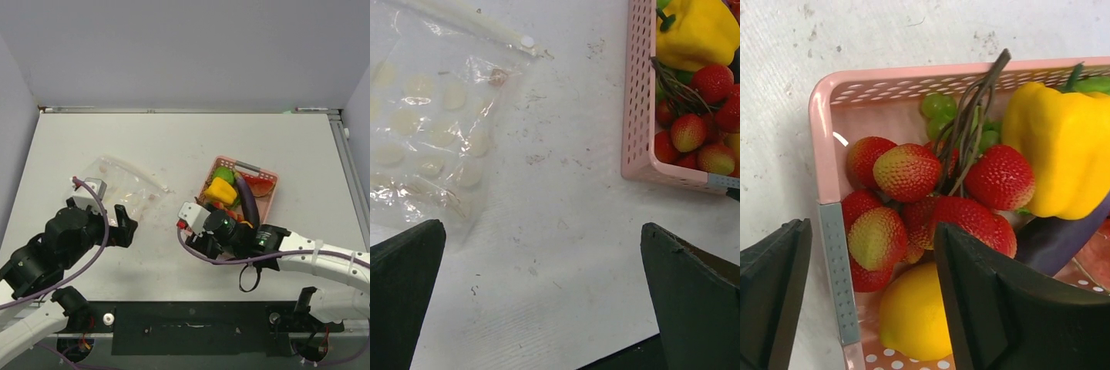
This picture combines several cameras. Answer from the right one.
**Along the tool's pointing axis, how far past the tip is the pink basket near (825, 154)?**
37 mm

**How far sideways must you move the gripper to be aligned with the grey handle strip near (838, 270)?**
left by 18 mm

**The pink basket near (825, 154) sideways from the fingers: how far?**
left by 24 mm

